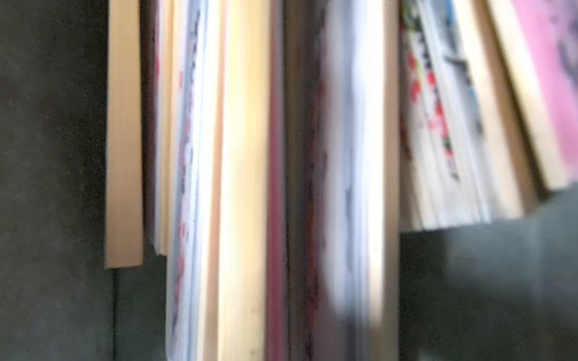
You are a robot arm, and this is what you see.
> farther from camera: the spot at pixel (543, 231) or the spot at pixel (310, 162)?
the spot at pixel (310, 162)
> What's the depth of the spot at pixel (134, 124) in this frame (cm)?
12.0 centimetres
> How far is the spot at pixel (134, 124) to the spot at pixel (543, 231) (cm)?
10.9 centimetres
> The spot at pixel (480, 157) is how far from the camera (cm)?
7.4 centimetres
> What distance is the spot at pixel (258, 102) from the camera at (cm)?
7.5 centimetres
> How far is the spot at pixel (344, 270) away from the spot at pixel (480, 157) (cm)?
3.3 centimetres
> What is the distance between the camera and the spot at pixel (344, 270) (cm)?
8.6 centimetres
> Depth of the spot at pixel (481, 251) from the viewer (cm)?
8.0 centimetres
